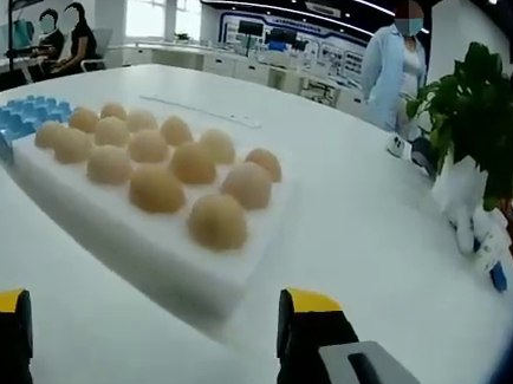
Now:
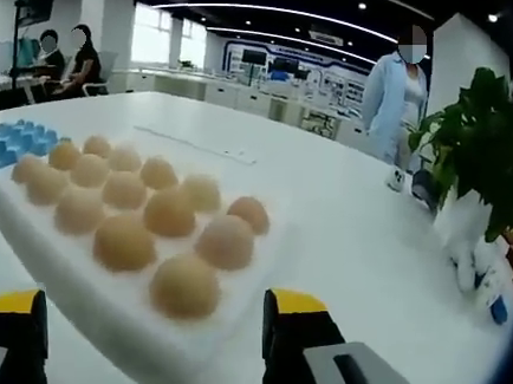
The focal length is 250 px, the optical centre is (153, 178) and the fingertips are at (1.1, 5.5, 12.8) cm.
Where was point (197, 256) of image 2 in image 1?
[225, 195]
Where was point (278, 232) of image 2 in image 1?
[288, 186]
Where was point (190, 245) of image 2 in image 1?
[216, 189]
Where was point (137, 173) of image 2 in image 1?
[157, 131]
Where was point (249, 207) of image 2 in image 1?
[264, 157]
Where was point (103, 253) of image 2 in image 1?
[139, 198]
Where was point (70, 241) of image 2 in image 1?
[104, 192]
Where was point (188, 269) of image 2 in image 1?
[222, 202]
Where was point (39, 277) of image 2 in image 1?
[72, 229]
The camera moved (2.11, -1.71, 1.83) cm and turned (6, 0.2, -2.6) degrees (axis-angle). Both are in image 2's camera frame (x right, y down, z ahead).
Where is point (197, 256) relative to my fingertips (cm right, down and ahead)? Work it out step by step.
In image 1: (225, 195)
Lens distortion: too large to triangulate
Depth by eye ≈ 17.4 cm
Right of the camera ≈ 3.2 cm
Down from the camera ≈ 5.7 cm
Offset = (right, down, depth) − fingertips = (3.2, 5.7, 17.4) − (1.1, 5.5, 12.8) = (2.1, 0.2, 4.6) cm
If I closed now, would that point be between the fingertips? no
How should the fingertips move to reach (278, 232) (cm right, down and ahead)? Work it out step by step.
In image 1: (288, 186)
Lens distortion: too large to triangulate
Depth by eye ≈ 20.5 cm
Right of the camera ≈ 11.4 cm
Down from the camera ≈ 4.9 cm
Offset = (right, down, depth) − fingertips = (11.4, 4.9, 20.5) − (1.1, 5.5, 12.8) = (10.3, -0.6, 7.7) cm
If I closed now, would that point be between the fingertips? no
